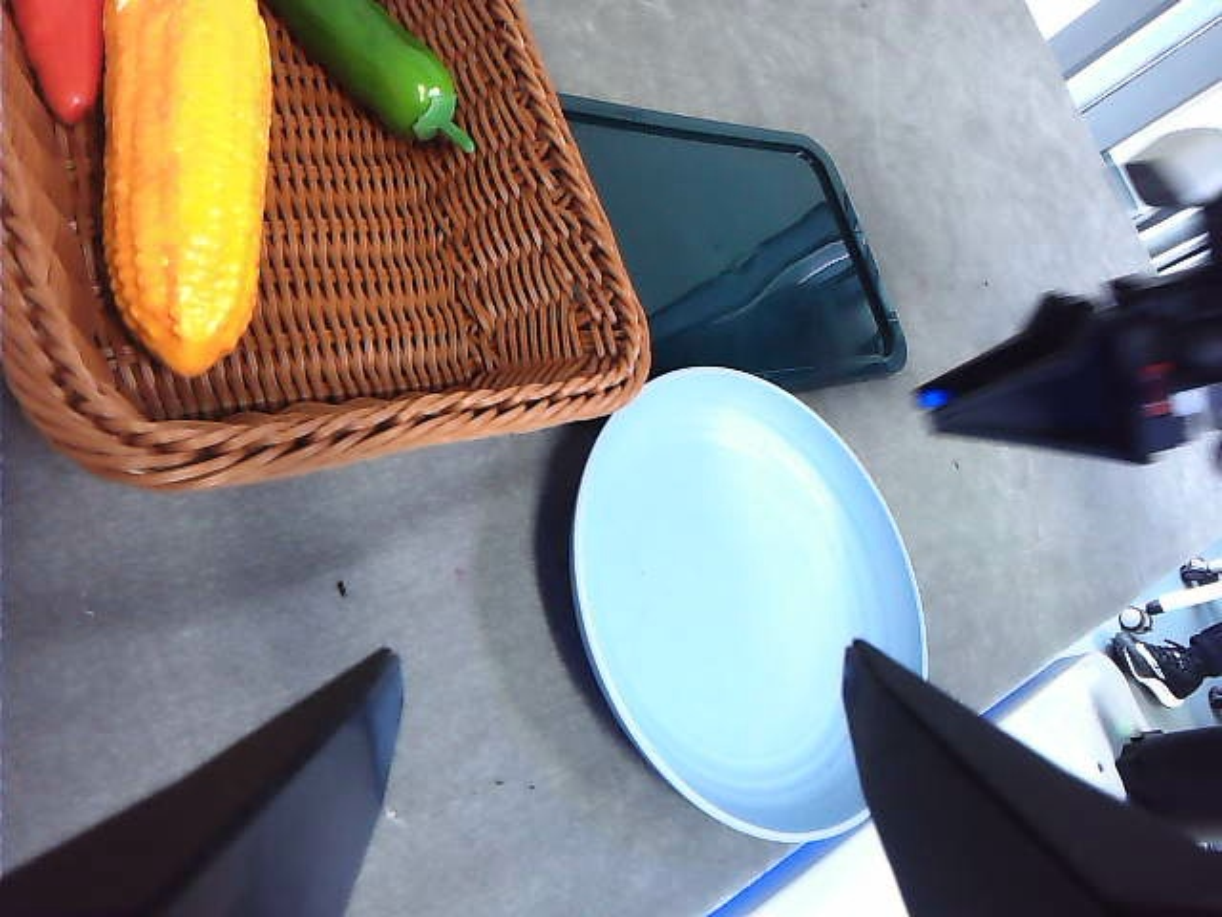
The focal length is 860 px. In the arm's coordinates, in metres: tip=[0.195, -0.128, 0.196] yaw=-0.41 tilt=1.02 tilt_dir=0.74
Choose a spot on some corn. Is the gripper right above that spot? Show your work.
Corn: pixel (184, 161)
Where the gripper would land: (292, 827)
Gap right in the picture ≈ -0.078 m
Gap up in the picture ≈ 0.158 m
Picture right, in the arm's axes = (cos(yaw), sin(yaw)) = (cos(-0.41), sin(-0.41)) = (0.917, -0.399)
Picture up, in the arm's axes = (-sin(yaw), cos(yaw)) = (0.399, 0.917)
Move = gap right · picture right + gap up · picture up = -0.078 · (0.917, -0.399) + 0.158 · (0.399, 0.917) = (-0.008, 0.176) m
Goal = tip + move = (0.195, -0.128) + (-0.008, 0.176) = (0.187, 0.048) m
Length of the move = √((-0.008)² + 0.176²) = 0.176 m
Lined up (within 0.02 m)? 0.176 ≥ 0.02, so no
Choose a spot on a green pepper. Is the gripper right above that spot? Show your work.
Green pepper: pixel (373, 65)
Where the gripper would land: (292, 827)
Gap right in the picture ≈ -0.034 m, ignoring height (the point only appears right of the landing spot because of the viewpoint)
Gap up in the picture ≈ 0.250 m
Picture right, in the arm's axes = (cos(yaw), sin(yaw)) = (cos(-0.41), sin(-0.41)) = (0.917, -0.399)
Picture up, in the arm's axes = (-sin(yaw), cos(yaw)) = (0.399, 0.917)
Move = gap right · picture right + gap up · picture up = -0.034 · (0.917, -0.399) + 0.250 · (0.399, 0.917) = (0.069, 0.243) m
Goal = tip + move = (0.195, -0.128) + (0.069, 0.243) = (0.264, 0.115) m
Length of the move = √(0.069² + 0.243²) = 0.253 m
Lined up (within 0.02 m)? 0.253 ≥ 0.02, so no
